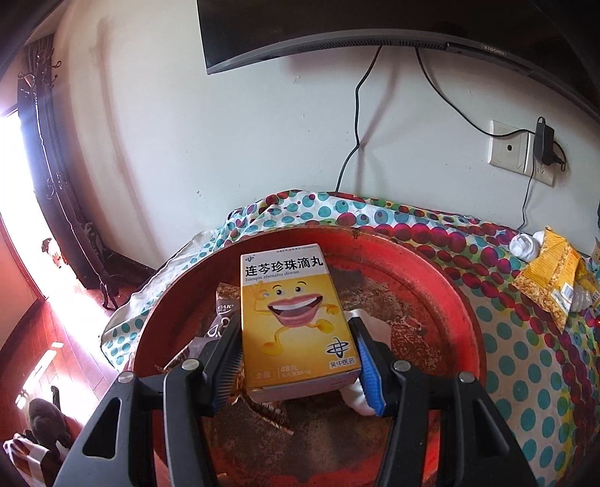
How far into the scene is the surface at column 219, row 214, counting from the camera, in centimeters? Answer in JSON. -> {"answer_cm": 67.6}
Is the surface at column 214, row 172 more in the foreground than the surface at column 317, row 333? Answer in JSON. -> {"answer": false}
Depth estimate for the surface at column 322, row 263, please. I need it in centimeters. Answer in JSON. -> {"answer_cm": 13.2}
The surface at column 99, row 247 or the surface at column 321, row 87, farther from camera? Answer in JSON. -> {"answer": "surface at column 99, row 247"}
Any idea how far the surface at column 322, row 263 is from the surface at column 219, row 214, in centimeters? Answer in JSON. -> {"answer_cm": 61.5}
